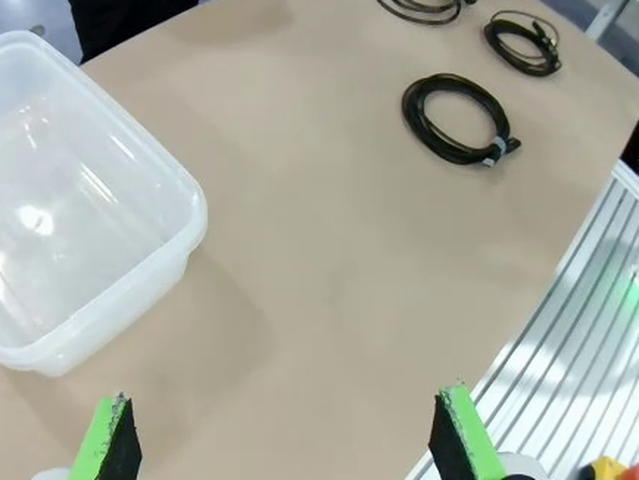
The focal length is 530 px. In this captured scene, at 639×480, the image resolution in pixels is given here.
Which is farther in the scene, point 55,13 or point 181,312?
point 55,13

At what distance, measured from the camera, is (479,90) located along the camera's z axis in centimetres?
71.5

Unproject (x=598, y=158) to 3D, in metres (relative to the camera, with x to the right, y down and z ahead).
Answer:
(0.423, -0.127, 0.731)

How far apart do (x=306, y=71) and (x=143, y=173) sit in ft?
1.022

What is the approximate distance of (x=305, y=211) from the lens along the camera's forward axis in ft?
1.861

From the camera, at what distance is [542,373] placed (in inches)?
27.41

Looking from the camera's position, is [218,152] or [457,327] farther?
[218,152]

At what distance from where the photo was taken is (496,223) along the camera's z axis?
0.618m

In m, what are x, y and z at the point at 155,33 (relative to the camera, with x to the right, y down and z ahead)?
(-0.218, -0.284, 0.666)

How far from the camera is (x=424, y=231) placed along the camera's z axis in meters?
0.587

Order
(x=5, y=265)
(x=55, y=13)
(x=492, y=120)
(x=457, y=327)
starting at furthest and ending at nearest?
(x=55, y=13), (x=492, y=120), (x=457, y=327), (x=5, y=265)

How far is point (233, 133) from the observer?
60.1 centimetres

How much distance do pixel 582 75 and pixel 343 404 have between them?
726 millimetres

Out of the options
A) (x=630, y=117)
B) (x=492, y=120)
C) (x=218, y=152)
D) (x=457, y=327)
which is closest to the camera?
(x=457, y=327)

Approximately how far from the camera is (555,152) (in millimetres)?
711

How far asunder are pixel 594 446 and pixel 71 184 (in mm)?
755

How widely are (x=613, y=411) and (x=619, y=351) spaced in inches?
4.03

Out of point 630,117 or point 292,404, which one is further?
point 630,117

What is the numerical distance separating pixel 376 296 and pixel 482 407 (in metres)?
0.253

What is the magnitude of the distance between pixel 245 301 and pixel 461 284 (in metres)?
0.232

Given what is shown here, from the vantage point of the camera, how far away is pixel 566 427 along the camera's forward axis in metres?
0.663

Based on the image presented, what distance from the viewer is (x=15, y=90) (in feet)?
1.671

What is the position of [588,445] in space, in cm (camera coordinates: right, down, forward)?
(38.7, 28.4, 65.6)
